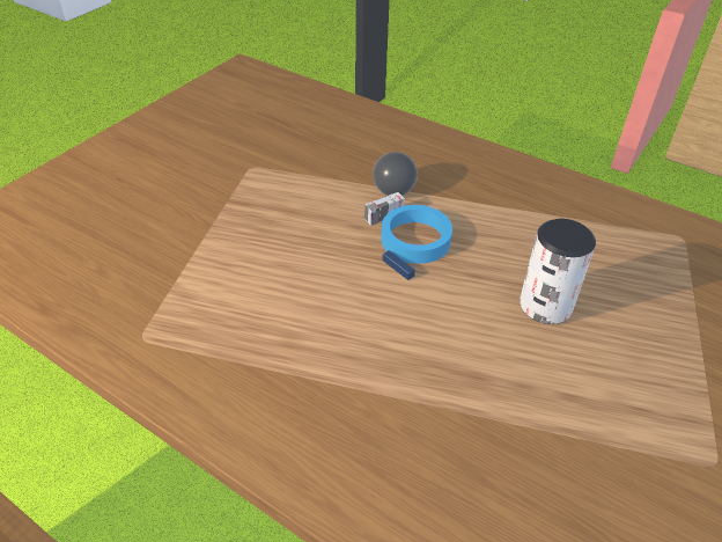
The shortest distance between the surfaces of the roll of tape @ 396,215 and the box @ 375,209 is 8 millimeters.
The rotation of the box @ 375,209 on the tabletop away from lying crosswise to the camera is 31 degrees.
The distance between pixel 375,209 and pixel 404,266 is 110 millimeters.
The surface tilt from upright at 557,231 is 90 degrees.
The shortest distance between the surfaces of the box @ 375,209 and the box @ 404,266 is 69 millimeters.
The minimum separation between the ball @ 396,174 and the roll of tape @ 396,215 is 31 millimeters.
